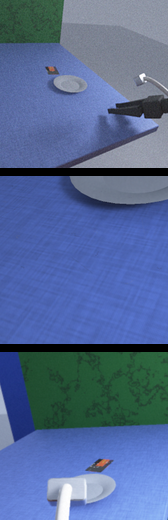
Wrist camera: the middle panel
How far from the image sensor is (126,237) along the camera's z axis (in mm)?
218

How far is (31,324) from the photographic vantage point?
180 millimetres

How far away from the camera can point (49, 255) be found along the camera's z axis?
22.2 cm

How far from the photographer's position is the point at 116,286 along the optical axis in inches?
7.28

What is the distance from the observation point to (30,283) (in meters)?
0.21

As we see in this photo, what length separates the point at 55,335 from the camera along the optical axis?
0.17m

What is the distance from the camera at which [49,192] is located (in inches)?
11.44
